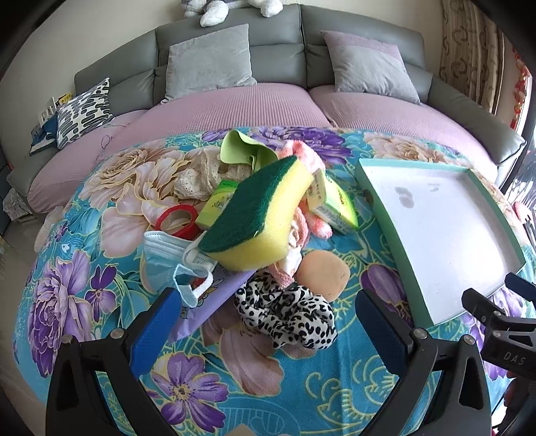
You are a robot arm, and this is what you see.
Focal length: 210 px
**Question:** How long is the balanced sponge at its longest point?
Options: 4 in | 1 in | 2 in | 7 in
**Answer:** 4 in

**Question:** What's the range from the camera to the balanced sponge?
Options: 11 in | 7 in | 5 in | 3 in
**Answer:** 5 in

